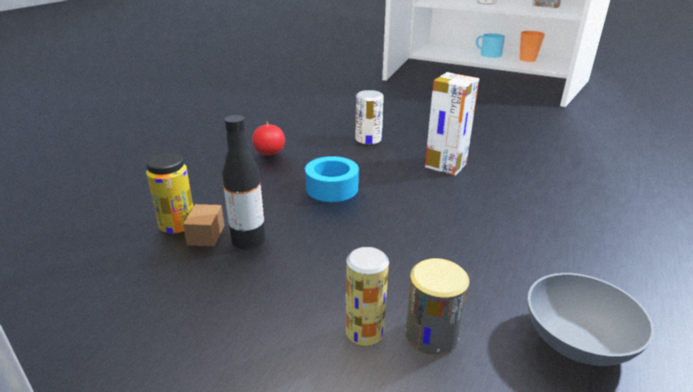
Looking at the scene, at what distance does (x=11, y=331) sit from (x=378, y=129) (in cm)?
84.3

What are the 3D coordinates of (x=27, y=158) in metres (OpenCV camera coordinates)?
(-0.751, -0.088, 1.148)

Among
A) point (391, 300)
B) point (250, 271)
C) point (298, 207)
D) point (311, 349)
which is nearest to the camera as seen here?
point (311, 349)

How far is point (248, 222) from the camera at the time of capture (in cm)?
82.4

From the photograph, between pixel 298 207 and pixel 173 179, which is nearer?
pixel 173 179

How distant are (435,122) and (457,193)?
16.3 centimetres

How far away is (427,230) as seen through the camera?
90.5cm

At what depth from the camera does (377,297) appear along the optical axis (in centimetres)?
62.0

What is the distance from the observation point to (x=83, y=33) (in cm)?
226.4

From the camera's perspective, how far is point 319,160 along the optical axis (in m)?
1.045

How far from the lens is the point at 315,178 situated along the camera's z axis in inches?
38.40

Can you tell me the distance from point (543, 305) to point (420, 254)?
21.6 centimetres

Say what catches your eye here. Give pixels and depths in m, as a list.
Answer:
- box [203, 224]: 0.835 m
- can [366, 296]: 0.614 m

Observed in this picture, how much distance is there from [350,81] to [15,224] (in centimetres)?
109.1

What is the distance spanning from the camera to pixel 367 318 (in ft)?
2.081

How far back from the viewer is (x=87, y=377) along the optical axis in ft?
2.027

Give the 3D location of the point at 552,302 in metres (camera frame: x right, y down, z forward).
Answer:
(0.301, 0.156, 0.715)
